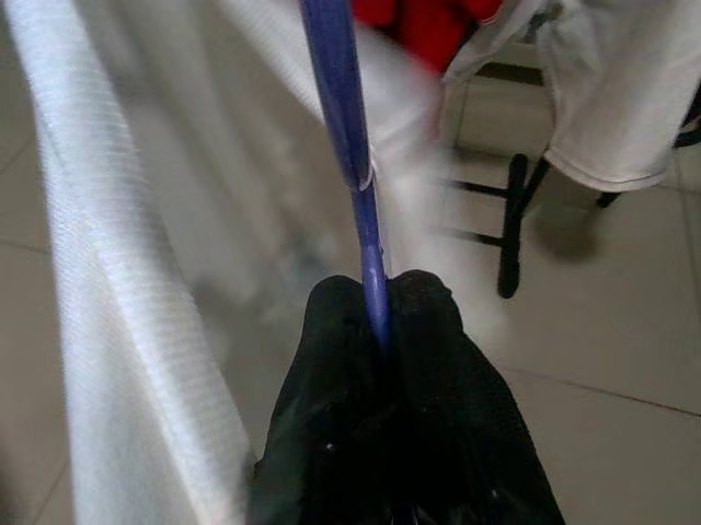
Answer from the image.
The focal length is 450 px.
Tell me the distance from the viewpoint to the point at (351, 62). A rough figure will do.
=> Approximately 7 cm.
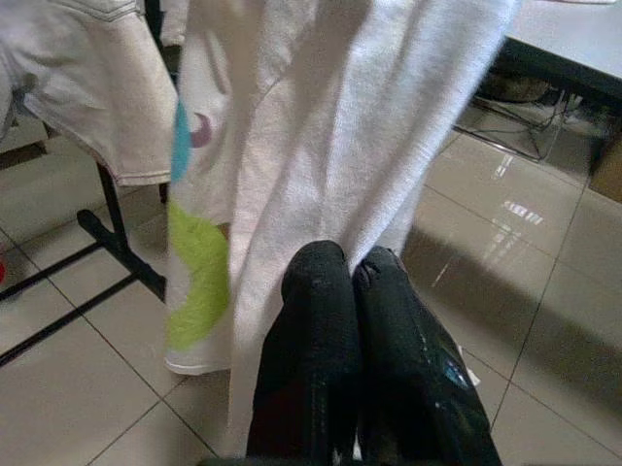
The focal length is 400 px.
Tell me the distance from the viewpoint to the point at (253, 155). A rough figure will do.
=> Approximately 14 cm.
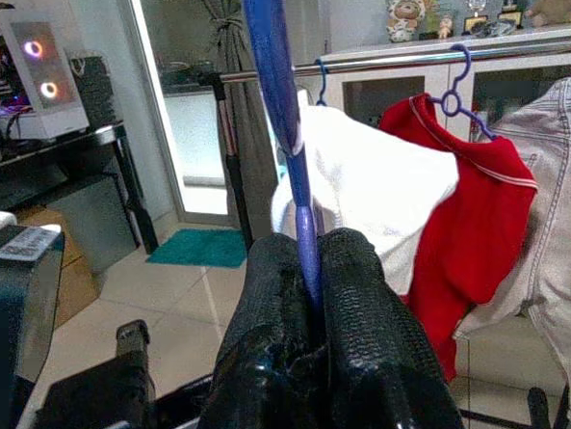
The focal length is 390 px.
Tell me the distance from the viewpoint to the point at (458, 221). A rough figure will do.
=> Approximately 63 cm.
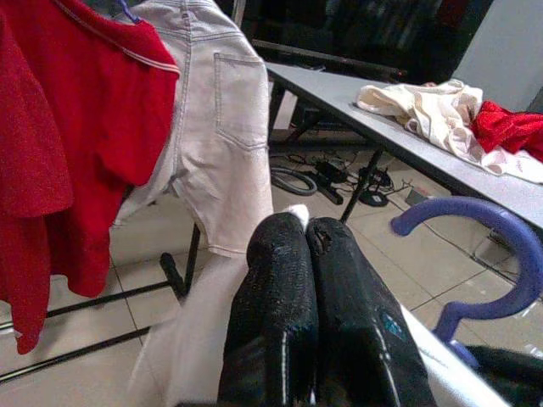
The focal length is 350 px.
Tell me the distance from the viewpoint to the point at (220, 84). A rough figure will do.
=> Approximately 60 cm.
